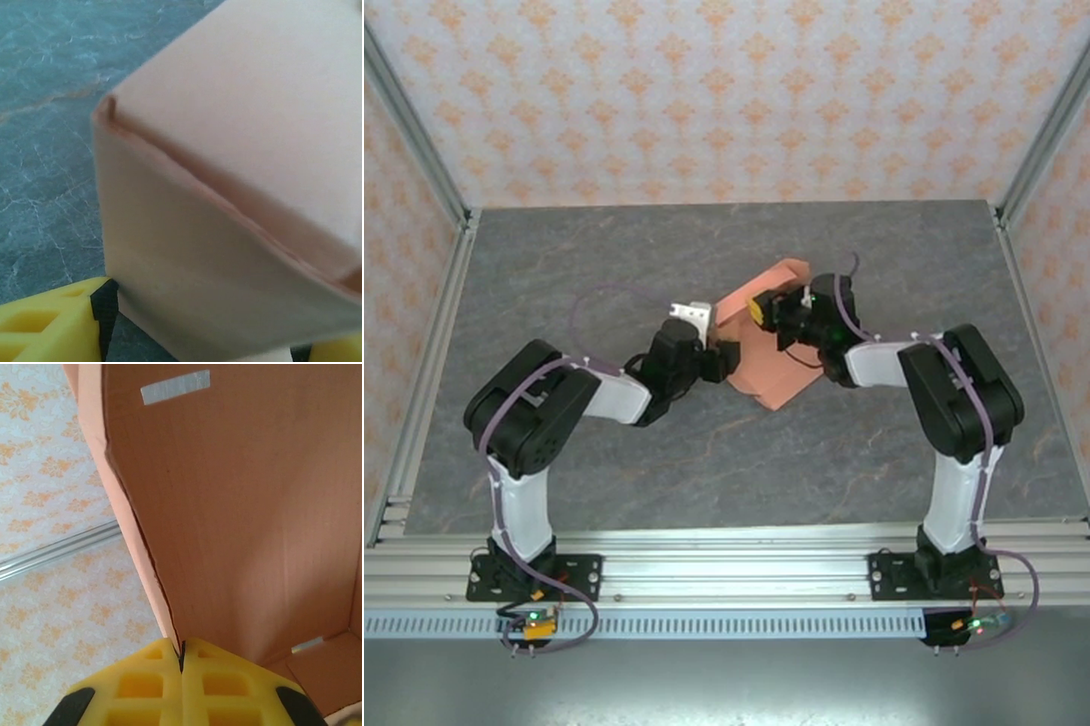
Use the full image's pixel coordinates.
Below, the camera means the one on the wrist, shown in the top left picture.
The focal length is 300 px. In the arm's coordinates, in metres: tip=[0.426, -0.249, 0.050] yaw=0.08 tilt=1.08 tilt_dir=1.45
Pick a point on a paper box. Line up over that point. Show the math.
Paper box: pixel (246, 189)
Spot straight below the gripper: (201, 291)
Offset right in the image ≈ -0.012 m (as if seen from straight overhead; perspective puts the point's pixel right of the landing spot)
Offset up in the image ≈ 0.002 m
Image right, in the arm's axes = (cos(yaw), sin(yaw)) = (cos(0.08), sin(0.08)) = (0.997, 0.080)
Image up, in the arm's axes = (-sin(yaw), cos(yaw)) = (-0.080, 0.997)
Move = offset right · image right + offset up · image up = -0.012 · (0.997, 0.080) + 0.002 · (-0.080, 0.997) = (-0.012, 0.001) m
Goal = tip + move = (0.426, -0.249) + (-0.012, 0.001) = (0.414, -0.248) m
Distance to move = √((-0.012)² + 0.001²) = 0.012 m
Already lined up (within 0.02 m)? 0.012 < 0.02, so yes
